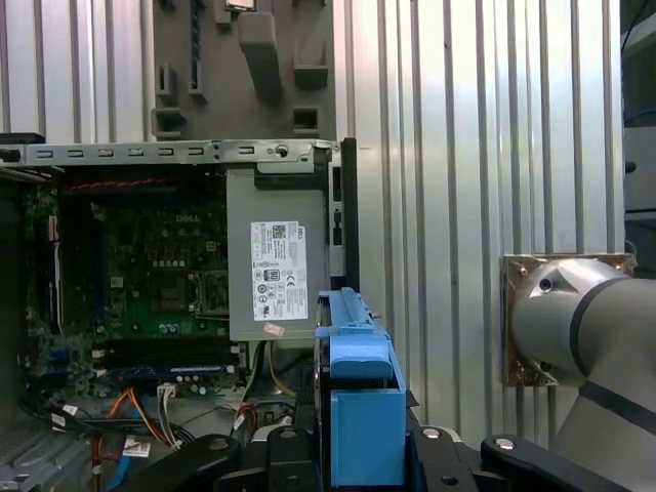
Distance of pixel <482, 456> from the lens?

11.1 centimetres, roughly.

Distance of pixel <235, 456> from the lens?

10.4 centimetres, roughly.

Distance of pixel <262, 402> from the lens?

46.6 centimetres, roughly.

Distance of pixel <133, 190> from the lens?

31.4 centimetres, roughly.

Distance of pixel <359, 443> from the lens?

11.2 centimetres, roughly.

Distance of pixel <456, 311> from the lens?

49.7 centimetres, roughly.

